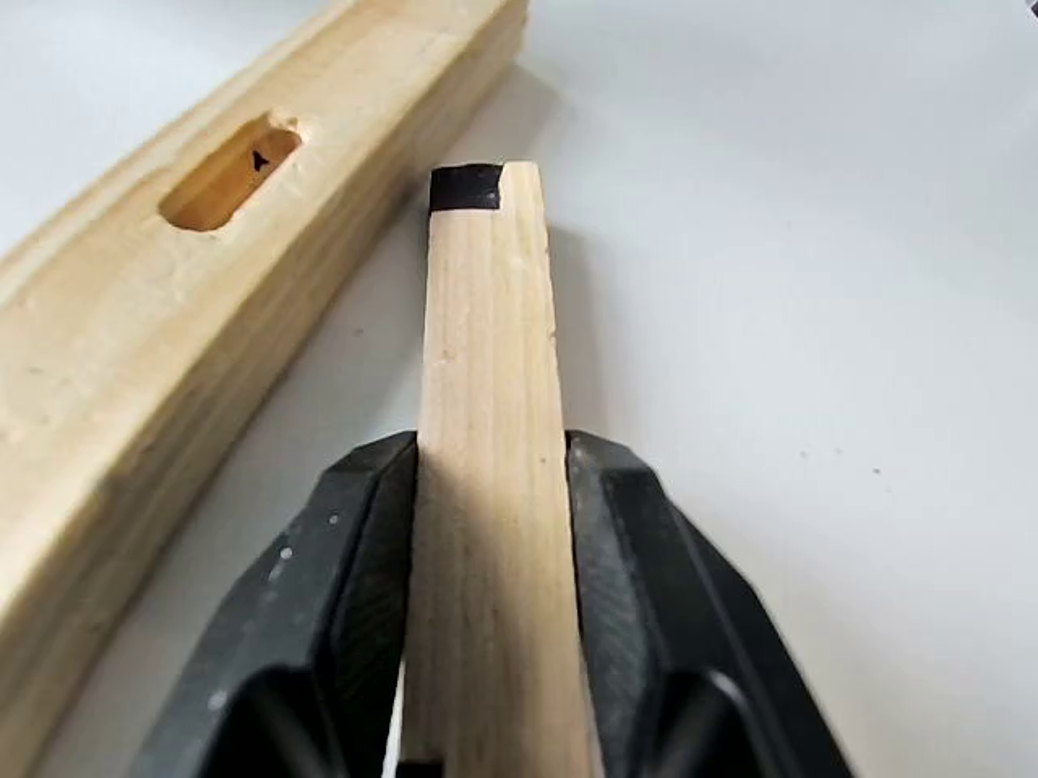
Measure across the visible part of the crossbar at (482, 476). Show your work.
True span ~ 2.6 cm
Edges: (419, 483), (564, 469)
Span in the image = sqrt((564 - 419)**2 + (483 - 469)**2) = 146 px
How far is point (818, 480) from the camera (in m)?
0.12
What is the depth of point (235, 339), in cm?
9.4
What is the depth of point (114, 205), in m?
0.10
